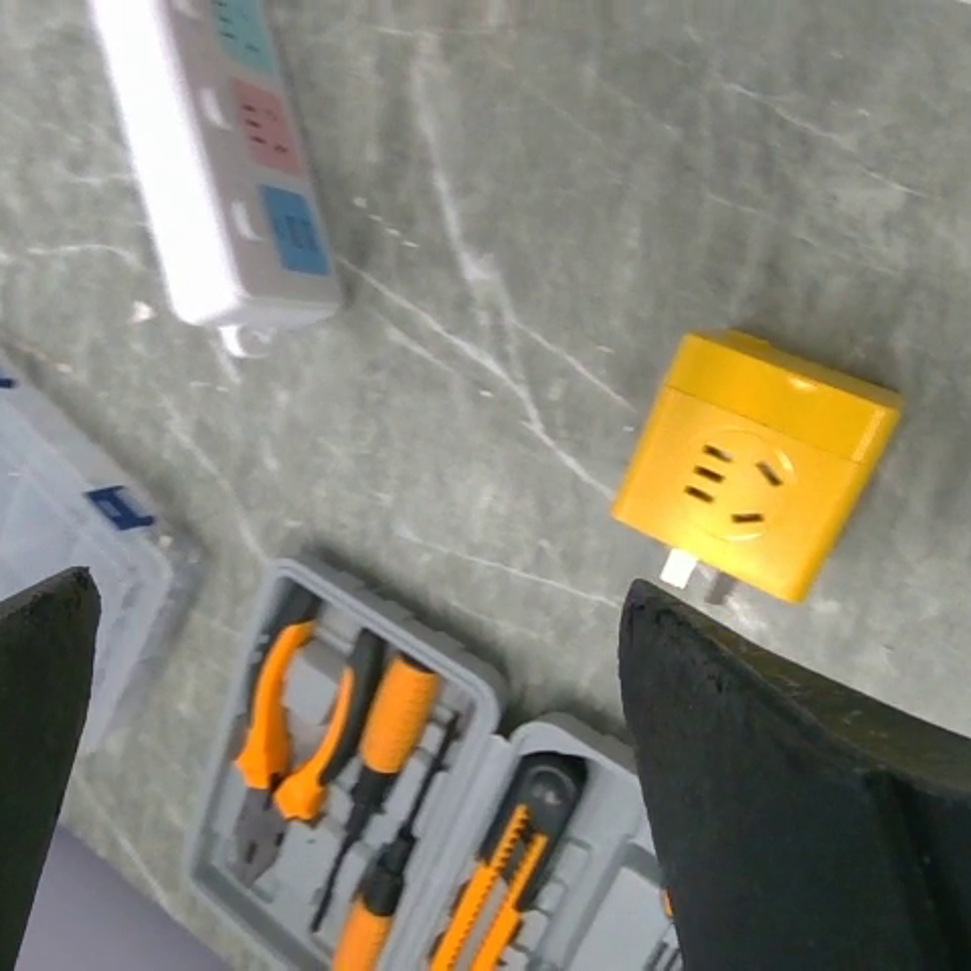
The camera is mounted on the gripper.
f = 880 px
Which side edge of the image does the yellow cube adapter fail to be nearer to than the white power strip, right or left?
left
If a waterline drawn on the image rose steadily from its bottom edge, which of the yellow cube adapter or the white power strip would it reach first?
the yellow cube adapter
Turn the image upside down: which of the white power strip or the yellow cube adapter would now appear higher?
the yellow cube adapter
Suppose a fan blew on the yellow cube adapter from the side that faces away from the centre of the picture. Which way would it get pushed, left or right?
left
